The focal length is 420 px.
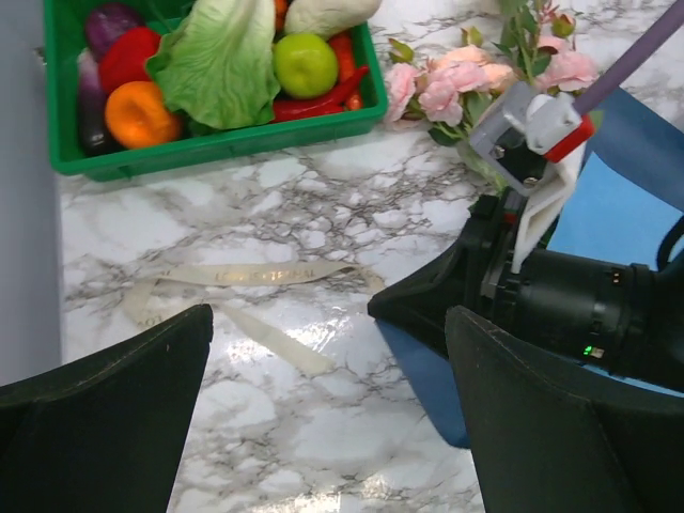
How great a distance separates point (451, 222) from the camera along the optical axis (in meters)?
0.493

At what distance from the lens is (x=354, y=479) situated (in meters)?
0.426

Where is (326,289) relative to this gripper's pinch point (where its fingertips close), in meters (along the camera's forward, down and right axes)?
(0.325, 0.012, -0.014)

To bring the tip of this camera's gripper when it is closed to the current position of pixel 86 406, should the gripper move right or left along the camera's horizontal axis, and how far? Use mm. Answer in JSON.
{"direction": "left", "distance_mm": 43}

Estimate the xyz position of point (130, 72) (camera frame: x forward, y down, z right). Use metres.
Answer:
(0.466, -0.213, -0.241)

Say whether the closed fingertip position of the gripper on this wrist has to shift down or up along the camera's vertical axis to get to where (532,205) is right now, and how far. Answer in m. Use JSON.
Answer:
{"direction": "up", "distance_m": 0.044}

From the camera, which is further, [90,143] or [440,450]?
[90,143]

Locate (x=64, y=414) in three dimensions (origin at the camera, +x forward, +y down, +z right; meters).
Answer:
(0.073, 0.027, -0.049)

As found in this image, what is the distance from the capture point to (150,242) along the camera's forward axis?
0.487 meters

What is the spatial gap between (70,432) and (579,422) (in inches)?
3.42

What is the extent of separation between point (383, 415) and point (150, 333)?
37.0cm

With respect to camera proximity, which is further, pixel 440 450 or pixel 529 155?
pixel 440 450

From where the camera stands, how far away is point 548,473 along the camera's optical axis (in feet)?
0.249

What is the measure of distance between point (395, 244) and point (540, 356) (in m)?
0.393

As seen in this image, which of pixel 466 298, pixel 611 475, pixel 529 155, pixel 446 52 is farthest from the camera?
pixel 446 52

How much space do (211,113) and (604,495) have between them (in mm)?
446

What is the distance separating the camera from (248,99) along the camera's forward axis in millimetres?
446

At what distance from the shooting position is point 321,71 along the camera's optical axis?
0.461m

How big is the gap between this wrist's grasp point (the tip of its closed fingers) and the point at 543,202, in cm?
10.8

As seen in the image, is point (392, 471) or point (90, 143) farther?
point (90, 143)

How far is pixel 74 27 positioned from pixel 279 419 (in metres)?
0.525

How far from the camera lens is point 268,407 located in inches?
17.44

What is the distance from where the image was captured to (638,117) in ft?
1.654

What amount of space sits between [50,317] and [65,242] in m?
0.089

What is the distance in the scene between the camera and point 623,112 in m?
0.511

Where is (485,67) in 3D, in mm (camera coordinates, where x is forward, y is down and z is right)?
(484, -226, 164)

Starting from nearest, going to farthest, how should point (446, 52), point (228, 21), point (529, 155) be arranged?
point (529, 155), point (228, 21), point (446, 52)
